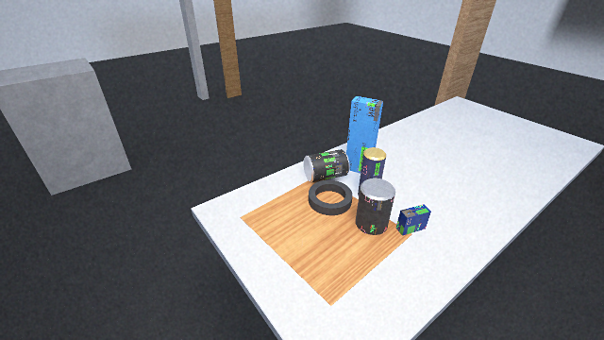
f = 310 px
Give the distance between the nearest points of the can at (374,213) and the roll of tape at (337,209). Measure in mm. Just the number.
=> 31
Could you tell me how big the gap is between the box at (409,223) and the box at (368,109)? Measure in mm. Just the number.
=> 201
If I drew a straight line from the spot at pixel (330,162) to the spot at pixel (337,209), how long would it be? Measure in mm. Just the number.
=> 138
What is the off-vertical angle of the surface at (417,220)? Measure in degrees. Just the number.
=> 1
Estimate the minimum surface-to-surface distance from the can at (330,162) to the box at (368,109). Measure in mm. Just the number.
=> 11
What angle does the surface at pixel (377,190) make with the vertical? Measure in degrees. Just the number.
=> 90
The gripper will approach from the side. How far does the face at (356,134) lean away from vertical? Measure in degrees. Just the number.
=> 0
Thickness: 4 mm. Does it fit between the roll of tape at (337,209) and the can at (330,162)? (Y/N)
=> Y
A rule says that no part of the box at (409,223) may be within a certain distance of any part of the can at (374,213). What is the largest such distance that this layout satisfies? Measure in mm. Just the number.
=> 19
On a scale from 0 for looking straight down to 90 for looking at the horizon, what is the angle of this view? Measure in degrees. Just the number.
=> 55
